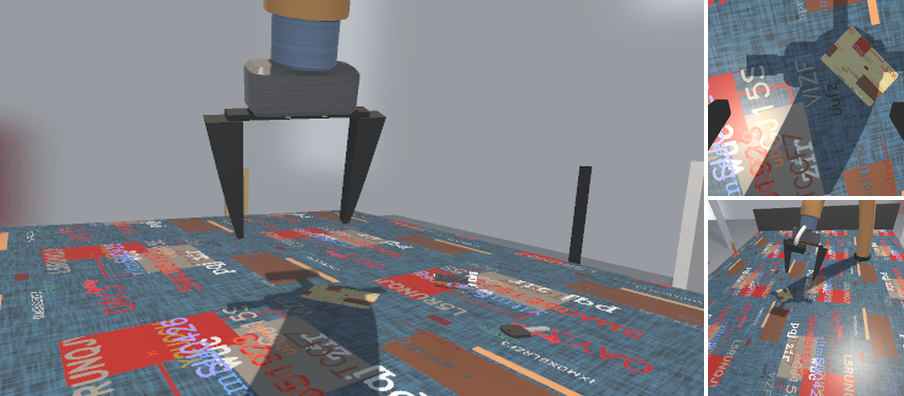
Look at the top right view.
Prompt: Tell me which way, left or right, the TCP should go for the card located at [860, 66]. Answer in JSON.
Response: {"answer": "right"}

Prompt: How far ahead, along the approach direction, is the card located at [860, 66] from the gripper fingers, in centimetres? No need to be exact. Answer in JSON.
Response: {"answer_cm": 10}

